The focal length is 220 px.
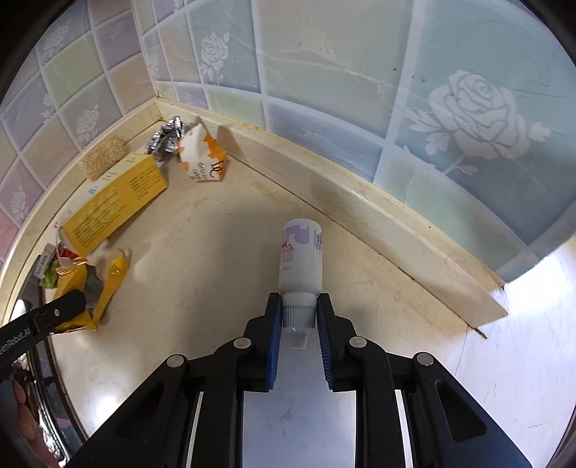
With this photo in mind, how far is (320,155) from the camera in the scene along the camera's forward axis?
6.11 inches

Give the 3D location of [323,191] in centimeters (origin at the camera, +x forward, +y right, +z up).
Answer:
(14.7, 1.8, 3.6)

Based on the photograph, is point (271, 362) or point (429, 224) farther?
point (429, 224)

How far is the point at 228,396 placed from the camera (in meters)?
0.048

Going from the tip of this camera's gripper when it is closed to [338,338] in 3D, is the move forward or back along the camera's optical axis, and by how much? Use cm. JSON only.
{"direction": "back", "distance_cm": 5.1}

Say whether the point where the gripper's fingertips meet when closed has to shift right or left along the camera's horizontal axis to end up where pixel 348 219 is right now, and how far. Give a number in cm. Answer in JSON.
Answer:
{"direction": "right", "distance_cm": 3.3}

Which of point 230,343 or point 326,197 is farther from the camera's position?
point 326,197

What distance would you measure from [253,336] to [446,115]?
146 millimetres

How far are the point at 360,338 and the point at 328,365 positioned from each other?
16 millimetres

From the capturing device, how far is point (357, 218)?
0.460ft

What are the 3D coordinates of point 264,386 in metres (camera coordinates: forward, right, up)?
(0.060, -0.011, -0.045)

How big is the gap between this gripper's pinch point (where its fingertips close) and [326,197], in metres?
0.073

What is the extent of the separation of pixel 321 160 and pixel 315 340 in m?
0.120

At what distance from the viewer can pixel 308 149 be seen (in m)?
0.158

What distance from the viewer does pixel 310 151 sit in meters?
0.158

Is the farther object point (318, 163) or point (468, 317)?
point (318, 163)

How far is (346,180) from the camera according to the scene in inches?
5.62

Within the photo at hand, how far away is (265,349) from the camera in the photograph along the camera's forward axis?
71 millimetres

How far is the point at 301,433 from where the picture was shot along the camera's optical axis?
79 mm

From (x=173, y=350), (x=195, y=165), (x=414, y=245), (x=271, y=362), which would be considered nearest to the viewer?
(x=271, y=362)

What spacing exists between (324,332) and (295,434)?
58 millimetres

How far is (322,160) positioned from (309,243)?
7.0 centimetres

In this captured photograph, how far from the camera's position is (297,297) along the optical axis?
0.106 meters

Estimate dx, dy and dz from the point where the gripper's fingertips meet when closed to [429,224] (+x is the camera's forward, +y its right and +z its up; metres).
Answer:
(0.000, 0.087, 0.051)

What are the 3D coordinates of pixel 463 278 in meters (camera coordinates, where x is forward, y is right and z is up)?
(0.112, 0.106, -0.021)

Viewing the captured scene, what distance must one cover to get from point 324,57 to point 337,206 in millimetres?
104

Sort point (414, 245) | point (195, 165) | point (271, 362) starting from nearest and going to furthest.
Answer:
point (271, 362)
point (414, 245)
point (195, 165)
